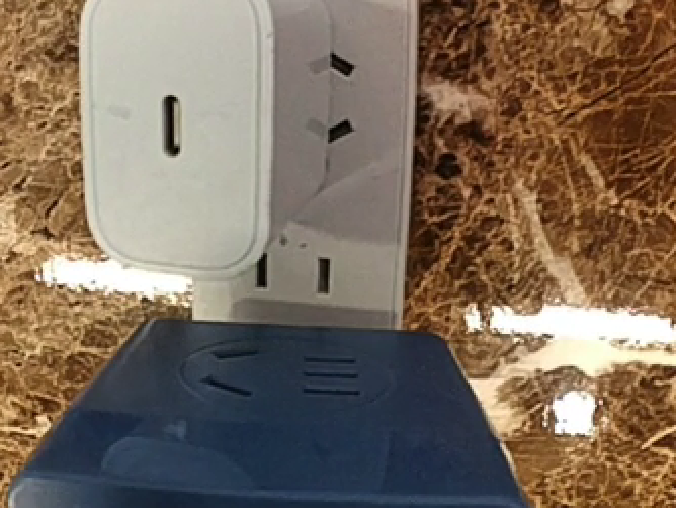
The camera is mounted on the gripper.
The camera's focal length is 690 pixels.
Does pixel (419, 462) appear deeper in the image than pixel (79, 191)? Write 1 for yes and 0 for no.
0
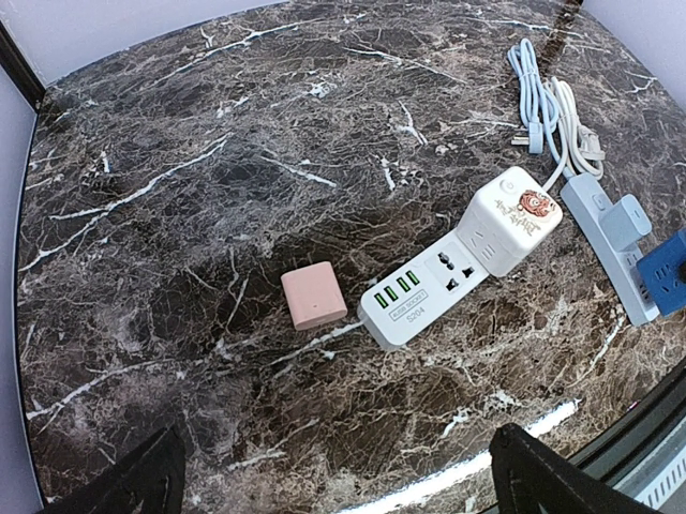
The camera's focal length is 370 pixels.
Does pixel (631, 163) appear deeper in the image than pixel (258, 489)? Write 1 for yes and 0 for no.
1
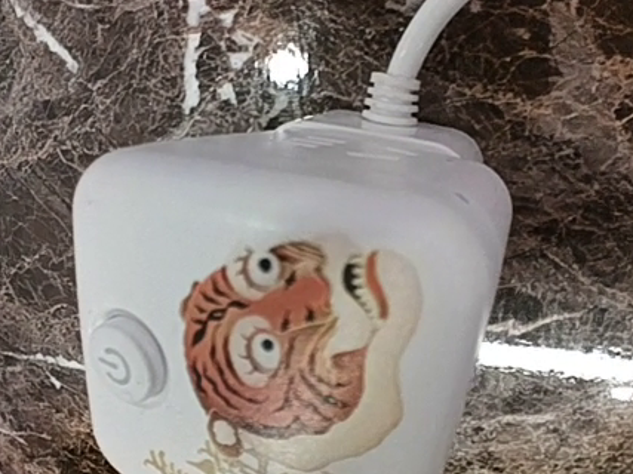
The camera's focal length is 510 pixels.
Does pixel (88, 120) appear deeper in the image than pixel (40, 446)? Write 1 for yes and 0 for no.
0
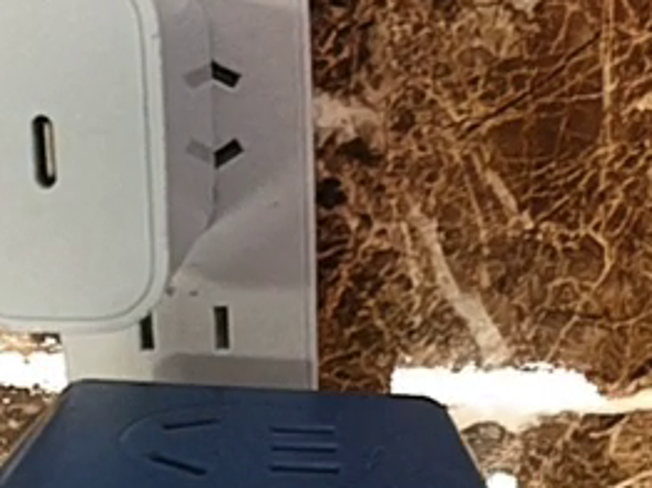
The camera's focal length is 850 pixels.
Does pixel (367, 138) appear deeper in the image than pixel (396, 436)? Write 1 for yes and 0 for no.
1
